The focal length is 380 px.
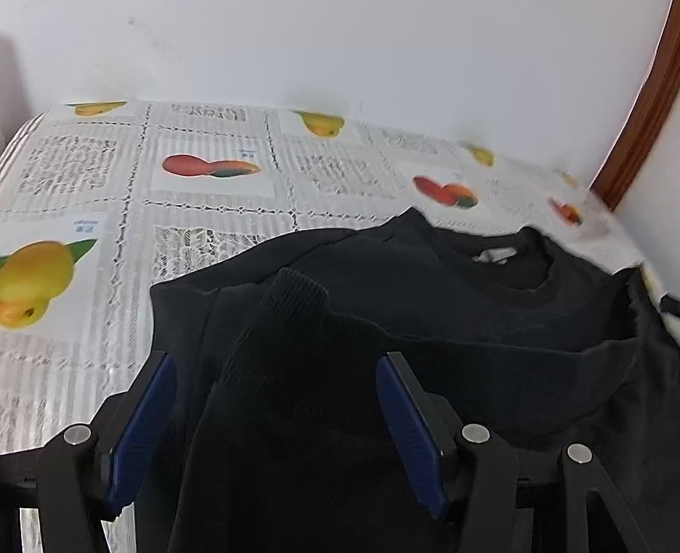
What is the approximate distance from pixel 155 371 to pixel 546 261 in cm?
36.3

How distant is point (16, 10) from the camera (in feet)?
0.670

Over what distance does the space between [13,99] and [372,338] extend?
442 mm

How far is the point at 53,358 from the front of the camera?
152mm

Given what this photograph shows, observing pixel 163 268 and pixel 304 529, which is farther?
pixel 163 268

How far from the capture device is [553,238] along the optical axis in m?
0.412

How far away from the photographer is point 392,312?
0.236 m

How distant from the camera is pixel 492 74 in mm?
443

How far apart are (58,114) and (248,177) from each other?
0.222 metres

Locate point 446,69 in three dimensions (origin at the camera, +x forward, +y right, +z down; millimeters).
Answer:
(424, 145, -258)

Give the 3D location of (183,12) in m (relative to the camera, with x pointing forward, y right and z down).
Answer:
(0.288, -0.145, -0.263)

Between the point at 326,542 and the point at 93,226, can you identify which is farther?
the point at 93,226

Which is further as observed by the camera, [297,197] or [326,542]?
[297,197]

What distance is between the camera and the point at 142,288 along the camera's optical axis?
0.201 m

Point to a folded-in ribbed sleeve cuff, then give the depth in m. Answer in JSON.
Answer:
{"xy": [284, 307], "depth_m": 0.147}

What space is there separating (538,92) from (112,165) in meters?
0.578

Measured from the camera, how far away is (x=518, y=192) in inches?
18.28

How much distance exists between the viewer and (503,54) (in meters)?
0.423
